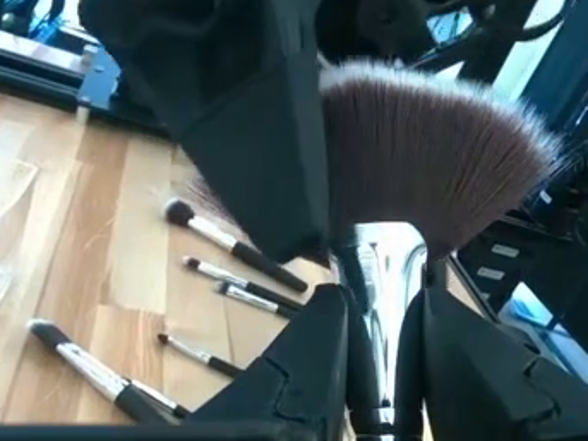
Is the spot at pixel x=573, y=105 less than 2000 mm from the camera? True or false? false
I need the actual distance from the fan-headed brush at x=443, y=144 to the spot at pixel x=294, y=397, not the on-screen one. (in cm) approx 5.8 cm
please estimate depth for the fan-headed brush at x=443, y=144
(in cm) Maybe 10.2 cm.
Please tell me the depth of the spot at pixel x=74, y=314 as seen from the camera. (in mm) Close to 354 mm.
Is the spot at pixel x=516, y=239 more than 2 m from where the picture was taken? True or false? false
